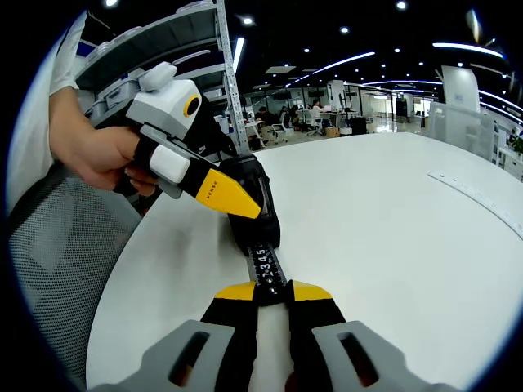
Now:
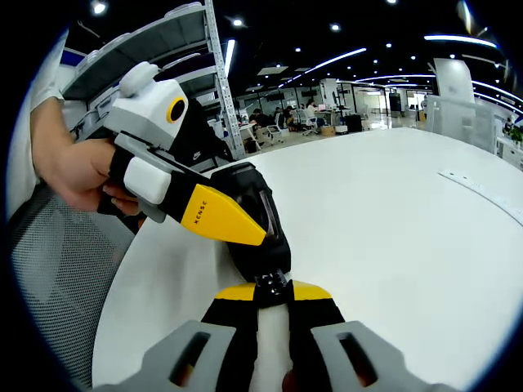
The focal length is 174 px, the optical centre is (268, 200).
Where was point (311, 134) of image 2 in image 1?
[316, 134]
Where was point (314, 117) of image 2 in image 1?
[319, 117]
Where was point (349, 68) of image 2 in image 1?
[357, 71]
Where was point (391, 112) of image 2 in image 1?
[396, 117]
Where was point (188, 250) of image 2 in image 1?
[194, 229]
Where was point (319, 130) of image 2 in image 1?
[324, 131]
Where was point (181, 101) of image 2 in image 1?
[196, 99]
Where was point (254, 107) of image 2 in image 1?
[260, 105]
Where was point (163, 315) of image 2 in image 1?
[168, 282]
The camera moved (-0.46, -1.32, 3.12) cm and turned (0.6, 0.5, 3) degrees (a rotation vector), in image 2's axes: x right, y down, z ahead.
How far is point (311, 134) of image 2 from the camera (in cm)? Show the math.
In image 1: (316, 134)
Lens distortion: small
Without the rotation = (316, 134) rotated by (-0.6, -0.5, -3) degrees = (311, 134)
Shift in x = 311 - 311 = 0 px, too small to triangulate
Estimated depth ≈ 447.5 cm
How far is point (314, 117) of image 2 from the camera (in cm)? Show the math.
In image 1: (319, 117)
Lens distortion: too large to triangulate
Estimated depth ≈ 437.2 cm
